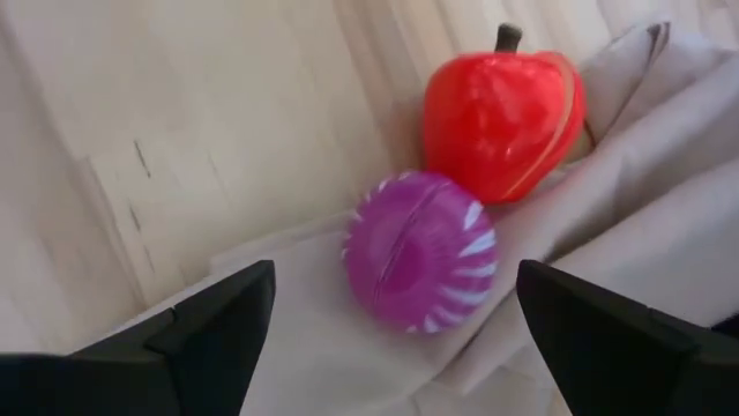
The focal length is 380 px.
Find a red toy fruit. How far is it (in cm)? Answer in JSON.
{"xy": [504, 105], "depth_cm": 12.8}
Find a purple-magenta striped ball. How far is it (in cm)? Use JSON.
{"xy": [419, 255], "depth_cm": 11.8}
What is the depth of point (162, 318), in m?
0.07
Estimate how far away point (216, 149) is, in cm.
14.7
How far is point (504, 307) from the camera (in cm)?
13.9
